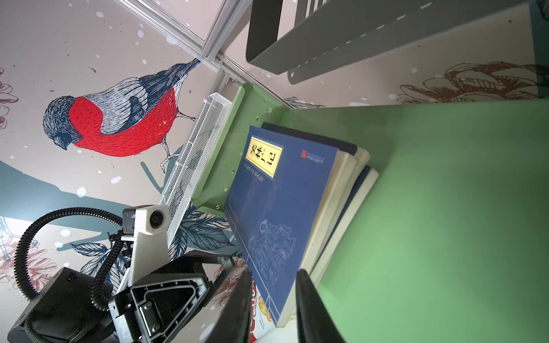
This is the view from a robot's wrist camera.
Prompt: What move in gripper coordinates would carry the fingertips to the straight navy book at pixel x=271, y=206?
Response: Left 0.3 centimeters / down 2.5 centimeters / forward 8.9 centimeters

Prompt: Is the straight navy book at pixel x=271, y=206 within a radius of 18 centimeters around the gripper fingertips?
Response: Yes

